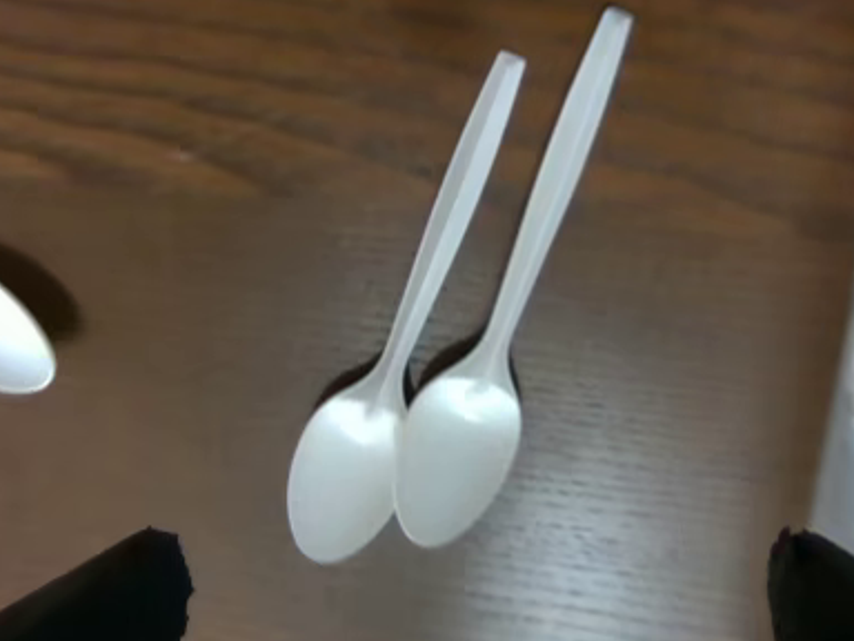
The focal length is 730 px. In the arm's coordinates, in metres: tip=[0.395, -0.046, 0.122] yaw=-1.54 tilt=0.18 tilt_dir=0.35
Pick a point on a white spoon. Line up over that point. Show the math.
White spoon: pixel (343, 461)
Spot straight below the gripper: (491, 306)
Error right in the image ≈ -0.046 m
Error up in the image ≈ -0.051 m
Image right, in the arm's axes = (cos(yaw), sin(yaw)) = (cos(-1.54), sin(-1.54)) = (0.031, -1.000)
Image up, in the arm's axes = (-sin(yaw), cos(yaw)) = (1.000, 0.031)
Move = error right * image right + error up * image up = -0.046 * (0.031, -1.000) + (-0.051) * (1.000, 0.031) = (-0.052, 0.044) m
Target = tip + move = (0.395, -0.046) + (-0.052, 0.044) = (0.343, -0.002) m
Length of the move = sqrt((-0.052)^2 + 0.044^2) = 0.068 m
Lined up already (within 0.02 m)? 0.068 >= 0.02, so no
